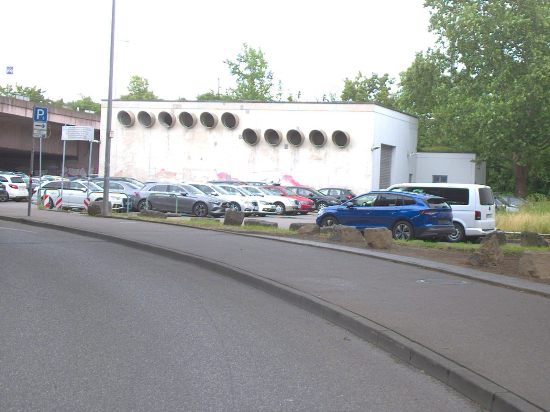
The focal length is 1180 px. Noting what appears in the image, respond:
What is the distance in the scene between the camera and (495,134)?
76.8 m

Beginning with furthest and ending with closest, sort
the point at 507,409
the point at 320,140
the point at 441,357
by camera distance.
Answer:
the point at 320,140 > the point at 441,357 > the point at 507,409

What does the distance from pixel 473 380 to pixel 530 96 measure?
233 ft

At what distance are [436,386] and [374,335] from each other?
7.99ft

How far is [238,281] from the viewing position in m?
16.8

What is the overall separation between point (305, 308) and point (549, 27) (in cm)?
6892

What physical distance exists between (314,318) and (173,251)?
9.70 meters

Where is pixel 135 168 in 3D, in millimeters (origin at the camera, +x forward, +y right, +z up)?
(79277, -9338, 2487)

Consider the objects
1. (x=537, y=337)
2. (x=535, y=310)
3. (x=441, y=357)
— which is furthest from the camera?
(x=535, y=310)

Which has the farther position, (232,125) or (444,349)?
(232,125)

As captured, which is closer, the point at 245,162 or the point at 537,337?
the point at 537,337

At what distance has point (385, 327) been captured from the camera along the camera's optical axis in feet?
35.7

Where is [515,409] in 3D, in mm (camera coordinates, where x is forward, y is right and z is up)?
(7406, 1516, -1274)

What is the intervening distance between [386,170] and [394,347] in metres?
64.2

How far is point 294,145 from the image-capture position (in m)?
75.5

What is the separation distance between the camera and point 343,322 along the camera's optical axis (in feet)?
39.8

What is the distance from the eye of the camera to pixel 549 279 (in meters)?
17.2

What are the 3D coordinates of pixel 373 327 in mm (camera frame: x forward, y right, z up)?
(11098, 928, -1133)

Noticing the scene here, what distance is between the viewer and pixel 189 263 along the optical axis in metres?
20.0

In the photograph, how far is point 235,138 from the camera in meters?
76.8

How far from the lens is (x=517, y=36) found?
78.6 metres

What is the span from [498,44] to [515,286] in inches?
2581

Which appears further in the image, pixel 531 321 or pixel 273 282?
pixel 273 282
